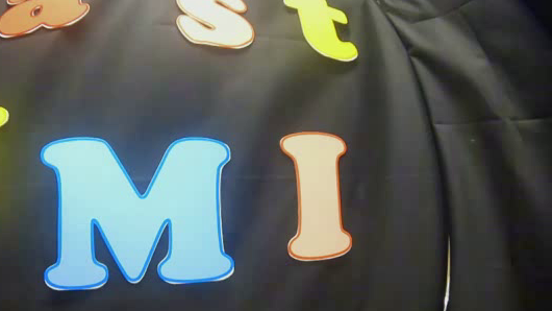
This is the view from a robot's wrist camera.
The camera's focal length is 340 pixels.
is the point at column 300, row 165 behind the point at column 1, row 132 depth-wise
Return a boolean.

True

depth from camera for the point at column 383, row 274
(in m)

0.724 metres

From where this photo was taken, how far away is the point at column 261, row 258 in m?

0.616 metres

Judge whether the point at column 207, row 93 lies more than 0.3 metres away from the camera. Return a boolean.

True

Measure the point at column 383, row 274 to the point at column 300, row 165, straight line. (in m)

0.351 metres

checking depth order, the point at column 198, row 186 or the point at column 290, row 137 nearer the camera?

The point at column 198, row 186

